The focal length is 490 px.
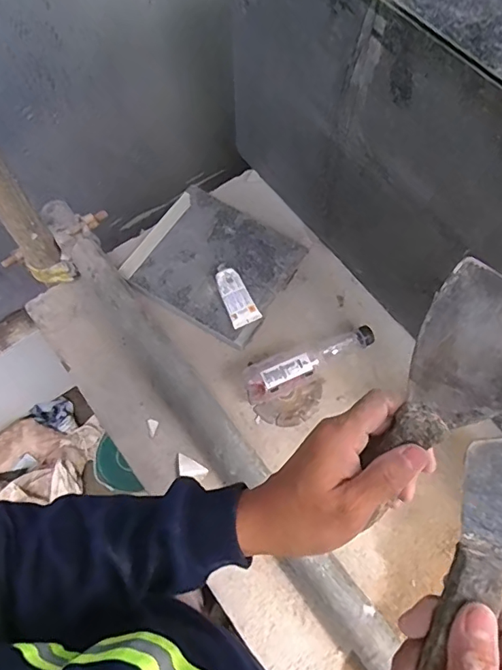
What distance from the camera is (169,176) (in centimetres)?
114.6

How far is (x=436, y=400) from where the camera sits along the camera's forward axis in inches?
11.95

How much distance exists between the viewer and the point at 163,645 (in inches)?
12.32

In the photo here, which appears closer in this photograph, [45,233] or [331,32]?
[331,32]

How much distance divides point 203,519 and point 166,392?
0.383 m

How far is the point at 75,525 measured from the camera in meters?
0.329

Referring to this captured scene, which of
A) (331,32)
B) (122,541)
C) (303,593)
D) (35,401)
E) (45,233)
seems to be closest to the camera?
(122,541)

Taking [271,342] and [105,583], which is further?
[271,342]

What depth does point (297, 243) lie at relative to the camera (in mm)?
808

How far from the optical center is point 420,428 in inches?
12.00

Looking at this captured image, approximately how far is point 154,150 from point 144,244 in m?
0.364

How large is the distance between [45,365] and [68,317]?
2.042 feet

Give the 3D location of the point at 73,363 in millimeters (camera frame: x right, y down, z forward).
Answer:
(-276, 45, 754)

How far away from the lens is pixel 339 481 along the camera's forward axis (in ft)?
0.988

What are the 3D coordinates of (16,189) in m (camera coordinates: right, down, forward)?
(-0.296, -0.183, 0.615)

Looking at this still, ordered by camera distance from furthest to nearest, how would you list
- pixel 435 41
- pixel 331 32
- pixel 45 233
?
pixel 45 233 > pixel 331 32 > pixel 435 41

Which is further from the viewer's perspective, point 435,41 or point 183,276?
point 183,276

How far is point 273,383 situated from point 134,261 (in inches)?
12.49

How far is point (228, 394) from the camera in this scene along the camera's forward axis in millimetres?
714

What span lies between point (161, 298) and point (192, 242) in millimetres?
111

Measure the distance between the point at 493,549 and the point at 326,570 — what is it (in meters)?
0.348

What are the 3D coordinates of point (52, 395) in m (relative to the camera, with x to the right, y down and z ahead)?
(-0.595, 0.182, 1.456)

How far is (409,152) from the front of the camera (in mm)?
546
